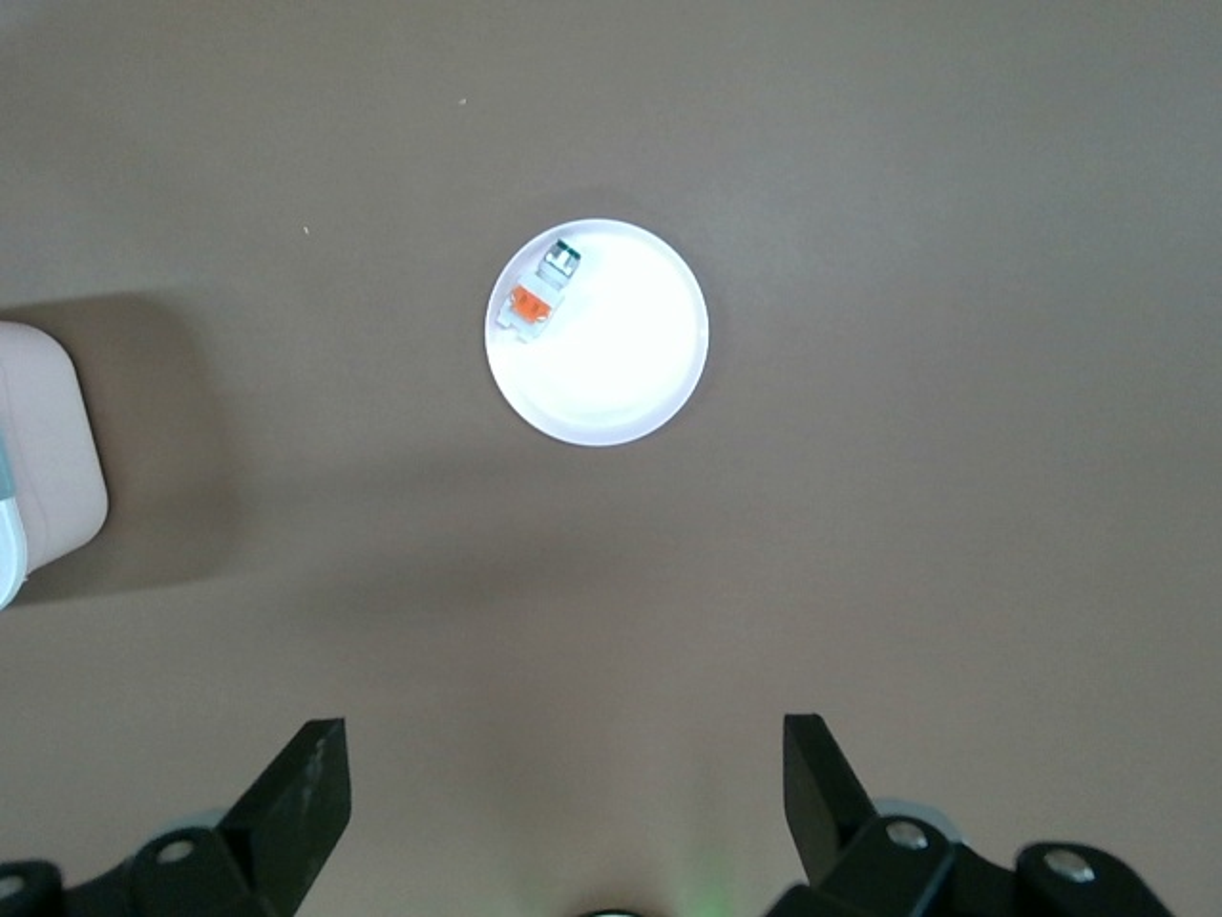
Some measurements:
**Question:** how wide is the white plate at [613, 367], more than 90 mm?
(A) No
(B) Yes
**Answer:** B

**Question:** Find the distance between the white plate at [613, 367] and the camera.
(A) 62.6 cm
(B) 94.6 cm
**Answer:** A

